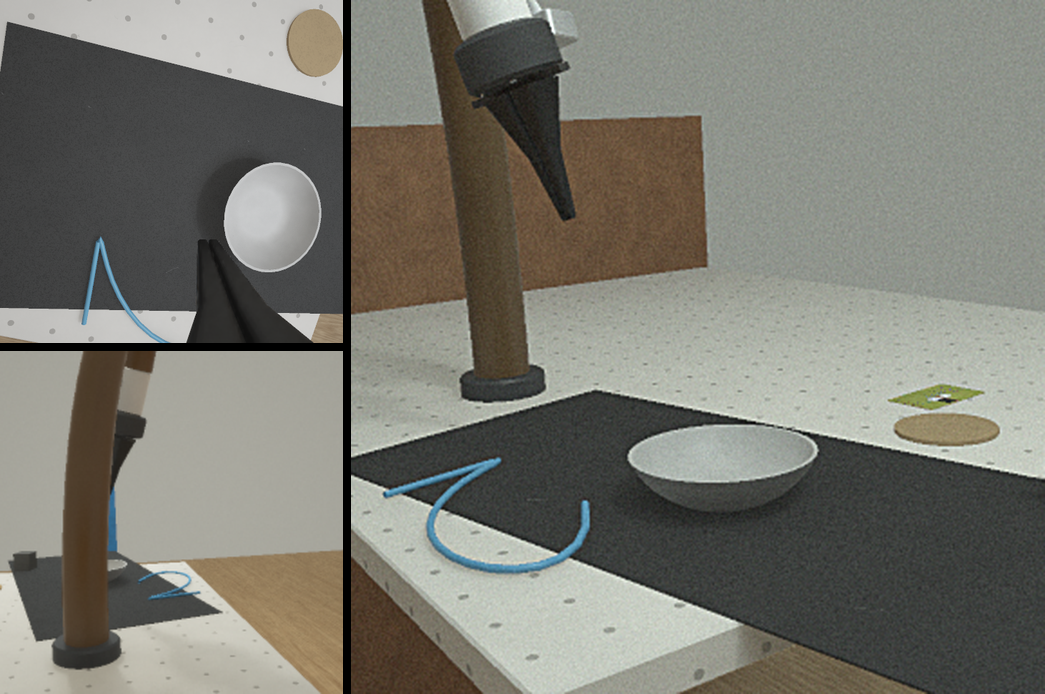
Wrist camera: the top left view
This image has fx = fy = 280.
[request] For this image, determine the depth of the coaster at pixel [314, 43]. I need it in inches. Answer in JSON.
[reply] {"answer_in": 15}
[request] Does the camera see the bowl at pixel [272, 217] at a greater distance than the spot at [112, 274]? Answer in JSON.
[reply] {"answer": true}
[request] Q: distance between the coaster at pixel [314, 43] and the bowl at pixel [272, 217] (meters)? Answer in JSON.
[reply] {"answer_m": 0.24}
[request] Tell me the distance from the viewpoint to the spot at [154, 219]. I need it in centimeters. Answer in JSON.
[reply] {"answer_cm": 34}
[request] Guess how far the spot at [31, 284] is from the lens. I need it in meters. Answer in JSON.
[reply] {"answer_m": 0.31}
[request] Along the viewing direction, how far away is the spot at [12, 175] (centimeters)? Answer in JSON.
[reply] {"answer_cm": 30}
